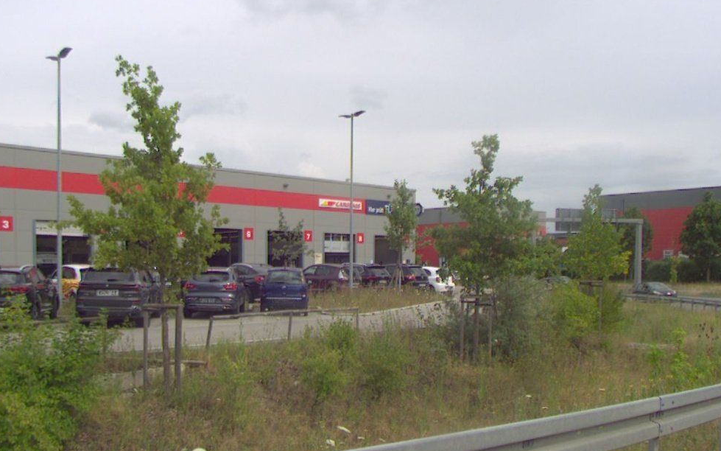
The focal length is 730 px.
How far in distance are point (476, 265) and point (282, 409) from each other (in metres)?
7.35

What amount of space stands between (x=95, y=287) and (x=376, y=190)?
3602 centimetres

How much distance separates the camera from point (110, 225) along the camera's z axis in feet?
41.8

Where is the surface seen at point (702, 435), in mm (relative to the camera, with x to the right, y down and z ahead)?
(3810, 2278, 8415)

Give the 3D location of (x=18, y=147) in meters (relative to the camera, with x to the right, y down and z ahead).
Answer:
(-16.90, -3.76, 35.22)

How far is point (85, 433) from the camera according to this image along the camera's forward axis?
11.3 metres

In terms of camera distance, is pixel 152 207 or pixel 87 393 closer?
pixel 87 393

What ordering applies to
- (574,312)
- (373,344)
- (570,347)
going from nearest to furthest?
1. (373,344)
2. (570,347)
3. (574,312)

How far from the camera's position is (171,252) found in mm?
12647

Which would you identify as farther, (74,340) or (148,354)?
(148,354)

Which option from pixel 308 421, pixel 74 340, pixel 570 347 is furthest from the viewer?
pixel 570 347

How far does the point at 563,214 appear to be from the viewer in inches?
2768

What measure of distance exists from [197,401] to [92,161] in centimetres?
2789

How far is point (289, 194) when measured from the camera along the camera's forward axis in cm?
4769

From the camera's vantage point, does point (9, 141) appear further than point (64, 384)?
Yes

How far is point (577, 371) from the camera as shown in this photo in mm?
22433

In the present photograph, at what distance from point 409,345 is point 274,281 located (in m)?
7.11

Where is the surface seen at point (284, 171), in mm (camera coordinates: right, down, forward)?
(-4949, -3355, 47536)

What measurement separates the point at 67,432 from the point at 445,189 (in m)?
12.2

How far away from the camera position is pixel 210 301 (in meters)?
22.4

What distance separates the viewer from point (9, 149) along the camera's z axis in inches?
1372

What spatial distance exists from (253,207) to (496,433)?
32785mm

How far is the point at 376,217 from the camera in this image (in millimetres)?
53586
